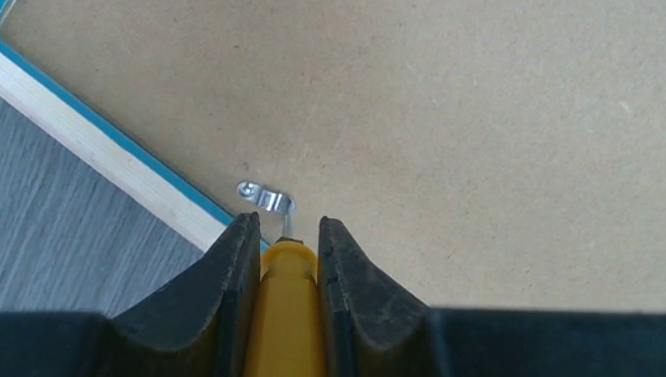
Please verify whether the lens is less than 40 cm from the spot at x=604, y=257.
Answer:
yep
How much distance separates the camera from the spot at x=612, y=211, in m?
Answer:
0.216 m
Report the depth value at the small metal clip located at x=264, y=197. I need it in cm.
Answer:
21.8 cm
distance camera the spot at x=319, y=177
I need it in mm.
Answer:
215 mm
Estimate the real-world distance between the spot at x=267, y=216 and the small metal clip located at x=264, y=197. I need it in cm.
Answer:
0.9 cm
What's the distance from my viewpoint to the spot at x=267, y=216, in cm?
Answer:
22.2 cm
